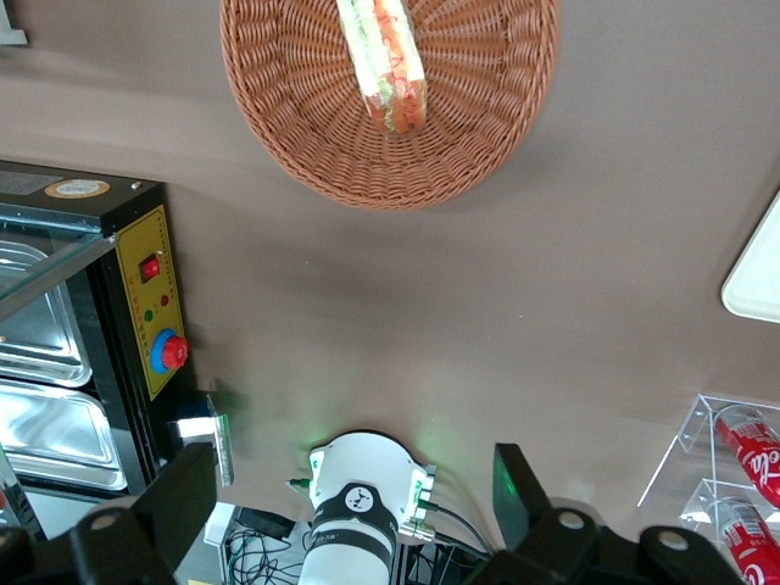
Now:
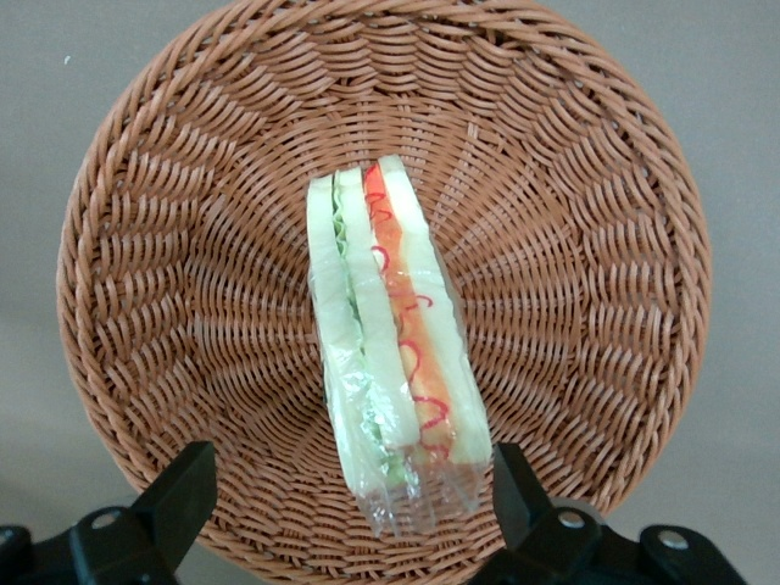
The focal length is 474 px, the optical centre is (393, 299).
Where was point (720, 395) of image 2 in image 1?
[601, 71]
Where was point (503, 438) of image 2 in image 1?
[468, 118]
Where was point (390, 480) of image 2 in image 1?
[381, 90]
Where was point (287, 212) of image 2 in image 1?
out of view
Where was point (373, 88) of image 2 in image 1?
out of view
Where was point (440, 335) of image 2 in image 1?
[400, 31]
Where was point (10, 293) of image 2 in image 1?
[190, 82]
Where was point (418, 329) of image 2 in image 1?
[390, 31]
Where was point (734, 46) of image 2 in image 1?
out of view
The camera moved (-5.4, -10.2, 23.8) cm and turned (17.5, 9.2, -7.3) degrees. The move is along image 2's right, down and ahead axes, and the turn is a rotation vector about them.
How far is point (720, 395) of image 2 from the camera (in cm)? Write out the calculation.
In image 1: (601, 71)
Lens distortion: small
With the camera's turn undone = (601, 71) rotated by (-17.5, -9.2, 7.3) degrees = (517, 257)
Parallax in x = 517 − 720 = -203 px
Pixels from centre = 517 − 393 = 124 px
Depth = (focal length × move right − pixels from centre × move ahead) / parallax = (474 × (-5.4) − 124 × 23.8) / (-203) = (-2559.6 − 2951.2) / (-203) = -5510.8 / (-203) = 27.1 cm
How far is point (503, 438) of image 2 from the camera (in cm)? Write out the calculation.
In image 1: (468, 118)
Lens distortion: small
With the camera's turn undone = (468, 118) rotated by (-17.5, -9.2, 7.3) degrees = (400, 277)
Parallax in y = 277 − 438 = -161 px
Pixels from centre = 277 − 299 = -22 px
Depth = (focal length × move down − pixels from centre × move ahead) / parallax = (474 × (-10.2) − (-22) × 23.8) / (-161) = (-4834.8 − (-523.6)) / (-161) = -4311.2 / (-161) = 26.8 cm
